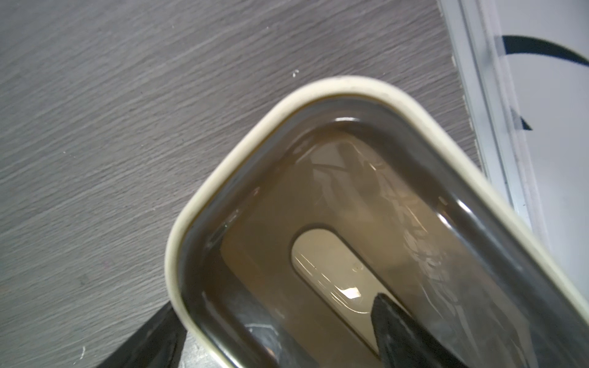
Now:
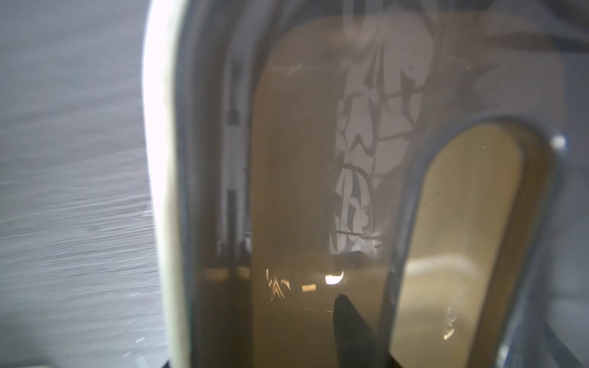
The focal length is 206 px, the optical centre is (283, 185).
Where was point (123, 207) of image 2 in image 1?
[59, 357]
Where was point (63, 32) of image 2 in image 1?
out of view
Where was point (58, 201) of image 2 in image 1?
out of view
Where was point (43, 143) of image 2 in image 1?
out of view
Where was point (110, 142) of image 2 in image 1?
[39, 305]
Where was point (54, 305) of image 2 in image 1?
out of view
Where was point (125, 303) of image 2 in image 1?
out of view
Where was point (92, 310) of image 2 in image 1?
out of view
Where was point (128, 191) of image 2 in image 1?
[60, 343]
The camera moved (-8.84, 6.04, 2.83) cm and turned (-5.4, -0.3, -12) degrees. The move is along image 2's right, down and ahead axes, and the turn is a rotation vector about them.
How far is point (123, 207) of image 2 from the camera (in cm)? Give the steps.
Same point in image 1: (59, 357)
Lens distortion: small, but non-square pixels can throw off triangulation
Depth by eye: about 15.4 cm
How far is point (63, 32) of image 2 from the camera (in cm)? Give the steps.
Same point in image 1: out of view, so can't triangulate
Depth by eye: about 13.4 cm
